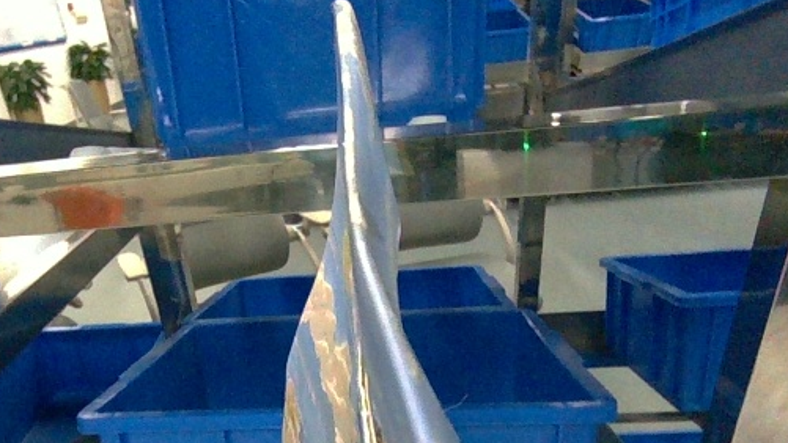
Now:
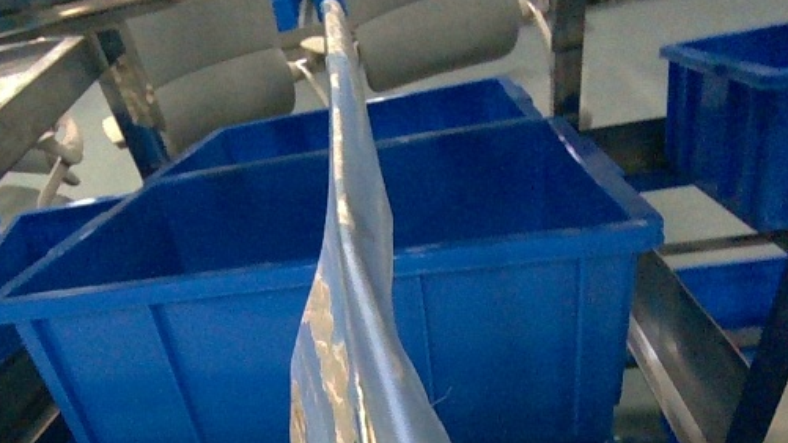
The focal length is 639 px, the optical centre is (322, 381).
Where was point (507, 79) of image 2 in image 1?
[480, 267]
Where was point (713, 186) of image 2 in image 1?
[643, 369]
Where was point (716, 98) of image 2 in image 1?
[643, 303]
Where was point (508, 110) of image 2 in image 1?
[486, 297]
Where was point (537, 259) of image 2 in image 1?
[526, 423]
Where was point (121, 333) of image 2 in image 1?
out of view
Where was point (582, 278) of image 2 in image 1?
[558, 439]
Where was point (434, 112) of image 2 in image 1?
[422, 287]
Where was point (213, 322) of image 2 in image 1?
out of view
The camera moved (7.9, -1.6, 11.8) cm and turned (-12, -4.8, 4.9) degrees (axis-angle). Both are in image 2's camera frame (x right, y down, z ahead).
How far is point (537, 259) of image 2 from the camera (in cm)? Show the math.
Match in image 1: (526, 423)
Lens distortion: small
With the camera's turn undone = (526, 423) rotated by (12, 4.8, -4.9) degrees = (587, 267)
Parallax in x = 587 - 537 = 50 px
Pixels from centre = 587 - 322 = 265 px
Depth = (focal length * move right - pixels from centre * move ahead) / parallax = (639 * 7.9 - 265 * 11.8) / 50 = (5048.1 - 3127) / 50 = 1921.1 / 50 = 38.4 cm
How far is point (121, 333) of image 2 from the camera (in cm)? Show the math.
Match in image 1: out of view, so can't triangulate
Depth by eye: about 47.6 cm
